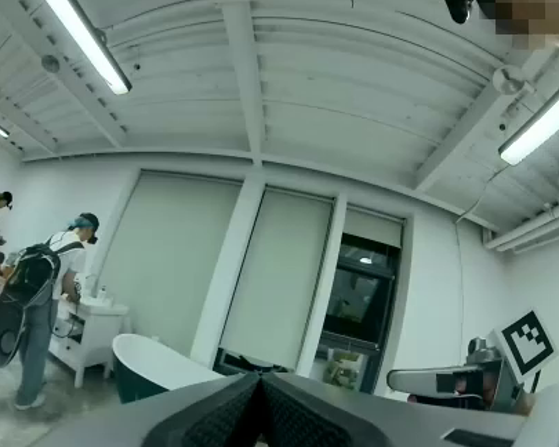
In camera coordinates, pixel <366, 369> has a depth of 1.76 meters.
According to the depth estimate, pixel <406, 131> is 1.69 meters from the camera.
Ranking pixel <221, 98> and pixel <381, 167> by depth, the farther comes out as pixel <381, 167>.
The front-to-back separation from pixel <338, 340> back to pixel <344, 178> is 0.44 meters.
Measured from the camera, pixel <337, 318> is 1.93 meters away.
